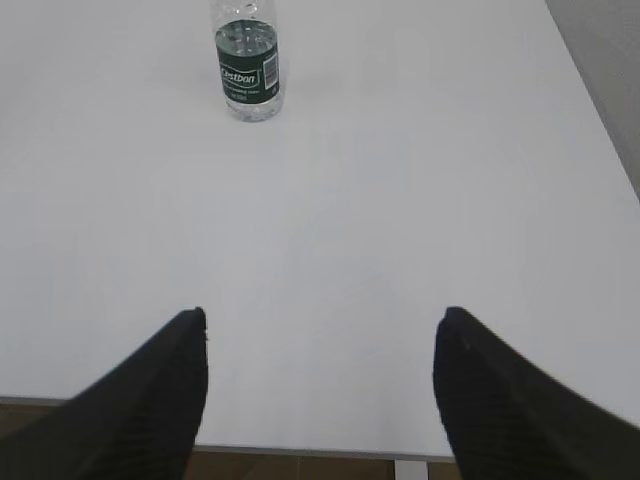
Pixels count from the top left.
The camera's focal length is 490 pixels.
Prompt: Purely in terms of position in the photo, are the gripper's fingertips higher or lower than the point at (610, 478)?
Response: higher

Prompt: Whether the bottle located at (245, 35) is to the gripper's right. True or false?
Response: false

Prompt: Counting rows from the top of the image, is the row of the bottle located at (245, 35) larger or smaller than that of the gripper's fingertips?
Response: smaller

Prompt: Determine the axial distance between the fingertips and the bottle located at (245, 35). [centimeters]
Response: 36.2 centimeters

